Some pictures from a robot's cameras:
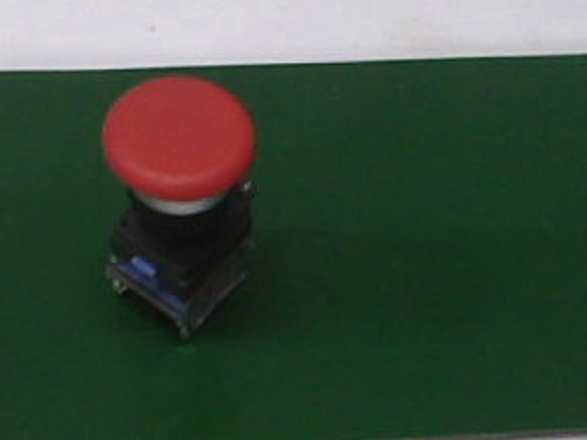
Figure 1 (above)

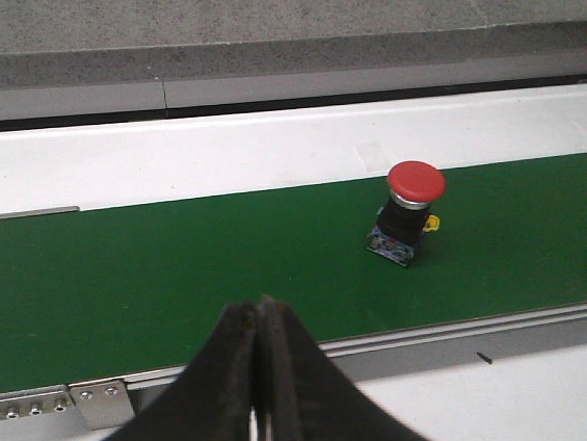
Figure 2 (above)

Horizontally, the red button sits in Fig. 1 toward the left.
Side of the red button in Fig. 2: right.
